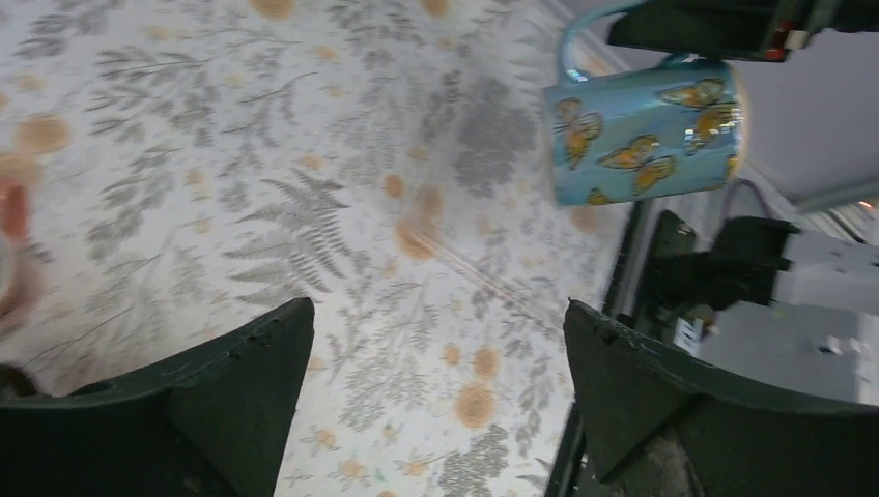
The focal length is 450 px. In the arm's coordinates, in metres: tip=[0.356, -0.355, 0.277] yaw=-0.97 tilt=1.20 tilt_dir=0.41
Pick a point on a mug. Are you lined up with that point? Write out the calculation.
Mug: at (645, 137)
Where the gripper would land, going straight down: (305, 352)
Error right in the picture ≈ 0.151 m
Error up in the picture ≈ 0.118 m
Picture right, in the arm's axes = (cos(yaw), sin(yaw)) = (cos(-0.97), sin(-0.97)) = (0.565, -0.825)
Picture up, in the arm's axes = (-sin(yaw), cos(yaw)) = (0.825, 0.565)
Move = error right × picture right + error up × picture up = 0.151 × (0.565, -0.825) + 0.118 × (0.825, 0.565) = (0.183, -0.058) m
Goal = tip + move = (0.356, -0.355) + (0.183, -0.058) = (0.539, -0.413) m
Length of the move = √(0.183² + (-0.058)²) = 0.192 m
Lined up (within 0.02 m)? 0.192 ≥ 0.02, so no
